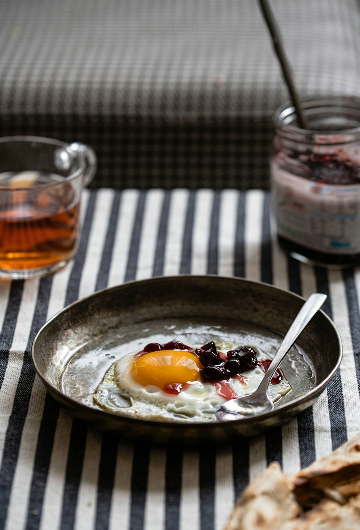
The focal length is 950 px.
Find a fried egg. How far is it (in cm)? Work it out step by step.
Position in the image: (174, 387)
Opposite edges: (96, 388), (288, 383)
Size in pixels = sqrt((288 - 96)^2 + (388 - 383)^2) = 192 px
True size: about 10.4 cm
Distance from the camera = focal length * true size / size in pixels = 950 * 10.4 / 192 = 51.5 cm
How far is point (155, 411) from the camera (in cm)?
49.7
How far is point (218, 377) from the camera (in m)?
0.516
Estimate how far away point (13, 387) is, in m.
0.544
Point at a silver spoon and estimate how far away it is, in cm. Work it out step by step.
Position in the image: (261, 391)
Opposite edges: (230, 421), (322, 294)
Size in pixels = sqrt((322 - 230)^2 + (421 - 294)^2) = 157 px
True size: about 8.3 cm
Distance from the camera = focal length * true size / size in pixels = 950 * 8.3 / 157 = 50.2 cm
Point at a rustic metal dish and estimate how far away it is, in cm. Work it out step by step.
Position in the image: (192, 321)
Opposite edges: (31, 351), (340, 343)
Size in pixels = sqrt((340 - 31)^2 + (351 - 343)^2) = 309 px
True size: about 18.6 cm
Distance from the camera = focal length * true size / size in pixels = 950 * 18.6 / 309 = 57.2 cm
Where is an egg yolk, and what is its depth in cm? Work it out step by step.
Position in the image: (166, 368)
Opposite edges: (131, 371), (201, 365)
Size in pixels = sqrt((201 - 131)^2 + (371 - 365)^2) = 70 px
True size: about 3.8 cm
Distance from the camera = focal length * true size / size in pixels = 950 * 3.8 / 70 = 51.6 cm
